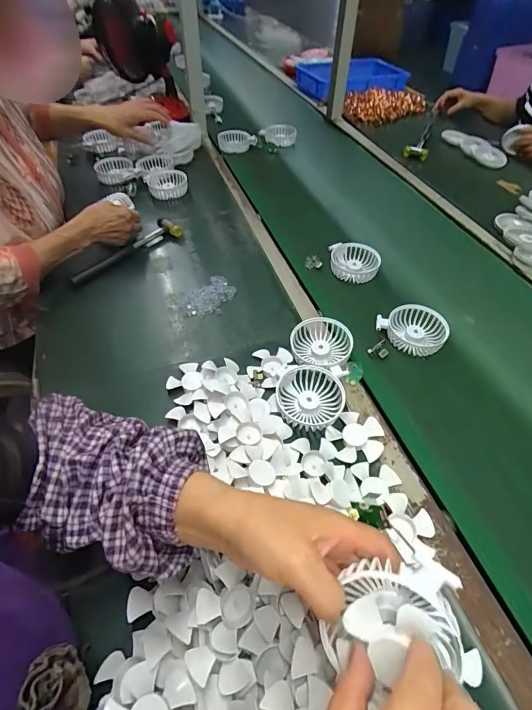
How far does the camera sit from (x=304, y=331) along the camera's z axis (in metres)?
0.608

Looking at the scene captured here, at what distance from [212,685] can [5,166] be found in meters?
0.776

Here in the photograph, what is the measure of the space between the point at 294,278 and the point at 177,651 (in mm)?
581

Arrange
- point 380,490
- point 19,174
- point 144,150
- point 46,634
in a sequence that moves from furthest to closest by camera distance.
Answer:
1. point 144,150
2. point 19,174
3. point 380,490
4. point 46,634

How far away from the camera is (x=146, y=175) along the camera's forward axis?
0.950 metres

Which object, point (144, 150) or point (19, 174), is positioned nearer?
point (19, 174)

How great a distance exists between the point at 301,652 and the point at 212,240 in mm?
685

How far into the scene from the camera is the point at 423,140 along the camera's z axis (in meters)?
1.157

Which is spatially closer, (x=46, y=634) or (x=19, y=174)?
(x=46, y=634)

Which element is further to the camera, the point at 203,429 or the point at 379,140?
the point at 379,140

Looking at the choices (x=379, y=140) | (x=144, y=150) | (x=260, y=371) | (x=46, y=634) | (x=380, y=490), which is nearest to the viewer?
(x=46, y=634)

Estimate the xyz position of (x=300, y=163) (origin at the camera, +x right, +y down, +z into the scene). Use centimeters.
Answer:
(10.5, -57.5, 115.3)

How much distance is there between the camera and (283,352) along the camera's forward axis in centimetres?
58.4

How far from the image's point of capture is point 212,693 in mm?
324

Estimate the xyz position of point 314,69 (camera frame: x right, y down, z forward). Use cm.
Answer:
(19.5, -115.8, 154.3)

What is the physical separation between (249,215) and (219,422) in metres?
0.539

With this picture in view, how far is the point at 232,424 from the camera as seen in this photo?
19.09 inches

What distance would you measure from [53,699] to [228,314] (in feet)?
1.642

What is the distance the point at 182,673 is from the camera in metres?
0.333

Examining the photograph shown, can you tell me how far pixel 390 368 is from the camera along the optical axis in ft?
1.959

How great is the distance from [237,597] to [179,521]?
11.6 centimetres

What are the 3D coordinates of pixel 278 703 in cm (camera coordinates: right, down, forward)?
(1.0, 26.6, 30.7)

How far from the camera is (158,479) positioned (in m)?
0.301
